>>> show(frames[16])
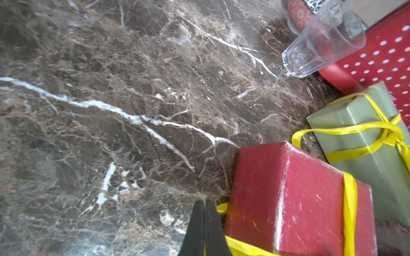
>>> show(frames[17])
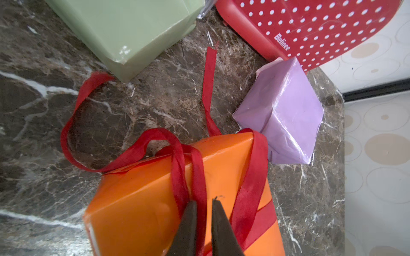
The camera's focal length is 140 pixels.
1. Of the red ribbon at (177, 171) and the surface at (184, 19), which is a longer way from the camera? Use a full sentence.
Of the red ribbon at (177, 171) and the surface at (184, 19), the more distant from the viewpoint is the surface at (184, 19).
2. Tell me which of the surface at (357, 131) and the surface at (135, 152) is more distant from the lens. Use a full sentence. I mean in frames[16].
Depth comparison of the surface at (357, 131) and the surface at (135, 152): the farther is the surface at (357, 131).
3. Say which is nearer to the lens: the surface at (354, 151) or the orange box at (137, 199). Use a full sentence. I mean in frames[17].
Looking at the surface at (354, 151) and the orange box at (137, 199), what sits nearer the lens is the orange box at (137, 199).
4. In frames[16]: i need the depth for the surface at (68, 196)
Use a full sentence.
The image puts the surface at (68, 196) at a depth of 13.5 cm.
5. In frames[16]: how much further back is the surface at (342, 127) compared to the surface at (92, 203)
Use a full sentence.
Behind the surface at (92, 203), at a greater camera distance, sits the surface at (342, 127), by 7.6 cm.
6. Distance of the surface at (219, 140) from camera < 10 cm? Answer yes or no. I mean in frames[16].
no
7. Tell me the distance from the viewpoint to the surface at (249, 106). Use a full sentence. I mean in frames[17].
The distance from the camera to the surface at (249, 106) comes out to 24.3 cm.
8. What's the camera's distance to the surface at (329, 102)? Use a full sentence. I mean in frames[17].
The range from the camera to the surface at (329, 102) is 50.5 cm.
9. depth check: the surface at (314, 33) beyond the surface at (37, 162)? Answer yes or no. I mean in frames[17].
yes
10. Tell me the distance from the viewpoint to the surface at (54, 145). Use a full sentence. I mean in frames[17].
Judging by eye, the surface at (54, 145) is 14.4 cm from the camera.
